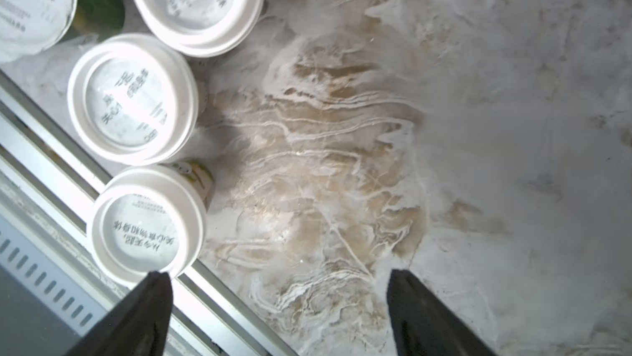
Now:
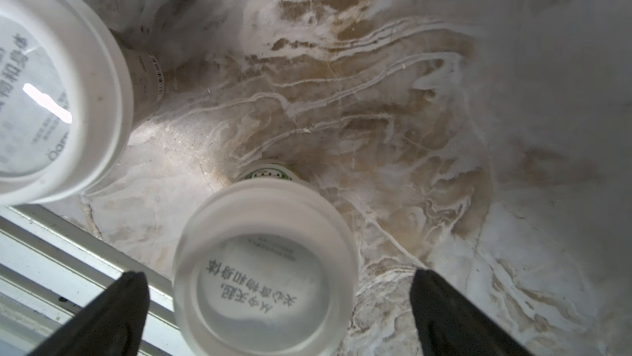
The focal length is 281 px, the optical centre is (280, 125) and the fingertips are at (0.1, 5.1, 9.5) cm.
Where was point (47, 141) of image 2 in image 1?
[145, 130]
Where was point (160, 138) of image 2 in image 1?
[196, 138]
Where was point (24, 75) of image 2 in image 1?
[140, 90]
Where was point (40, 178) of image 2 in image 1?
[140, 151]
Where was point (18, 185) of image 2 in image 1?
[126, 151]
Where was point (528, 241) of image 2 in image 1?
[449, 270]
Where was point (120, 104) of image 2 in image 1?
[190, 118]
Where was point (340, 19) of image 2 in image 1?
[333, 83]
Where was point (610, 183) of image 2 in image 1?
[515, 239]
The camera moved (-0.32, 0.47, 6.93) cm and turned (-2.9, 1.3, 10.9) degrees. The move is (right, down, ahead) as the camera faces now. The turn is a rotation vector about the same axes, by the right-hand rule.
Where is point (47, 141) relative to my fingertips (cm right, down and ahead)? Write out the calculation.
In image 1: (145, 130)
Lens distortion: small
Corrected for the turn = (145, 130) rotated by (2.9, -1.3, -10.9) degrees = (139, 142)
Disparity in x = 139 − 47 = 92 px
Pixels from centre = 139 − 280 = -141 px
Depth = (focal length × move right − pixels from centre × move ahead) ÷ disparity = (281 × (-0.32) − (-141) × 6.93) ÷ 92 = (-89.92 − (-977.13)) ÷ 92 = 887.21 ÷ 92 = 9.6 cm
Right of the camera = (x − centre x) × depth ÷ focal length = (47 − 280) × 9.6 ÷ 281 = -8.0 cm
Down from the camera = (y − centre y) × depth ÷ focal length = (141 − 125) × 9.6 ÷ 281 = 0.5 cm
From the fingertips = (right, down, depth) − fingertips = (-8.0, 0.5, 9.6) − (0.1, 5.1, 9.5) = (-8.1, -4.6, 0.1) cm
Would the fingertips close on that exact spot? no
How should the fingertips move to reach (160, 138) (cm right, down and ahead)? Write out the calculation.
In image 1: (196, 138)
Lens distortion: small
Corrected for the turn = (196, 138) rotated by (2.9, -1.3, -10.9) degrees = (192, 140)
Disparity in x = 192 − 160 = 32 px
Pixels from centre = 192 − 280 = -88 px
Depth = (focal length × move right − pixels from centre × move ahead) ÷ disparity = (281 × (-0.32) − (-88) × 6.93) ÷ 32 = (-89.92 − (-609.84)) ÷ 32 = 519.92 ÷ 32 = 16.2 cm
Right of the camera = (x − centre x) × depth ÷ focal length = (160 − 280) × 16.2 ÷ 281 = -6.9 cm
Down from the camera = (y − centre y) × depth ÷ focal length = (138 − 125) × 16.2 ÷ 281 = 0.7 cm
From the fingertips = (right, down, depth) − fingertips = (-6.9, 0.7, 16.2) − (0.1, 5.1, 9.5) = (-7.0, -4.4, 6.7) cm
Would the fingertips close on that exact spot? no
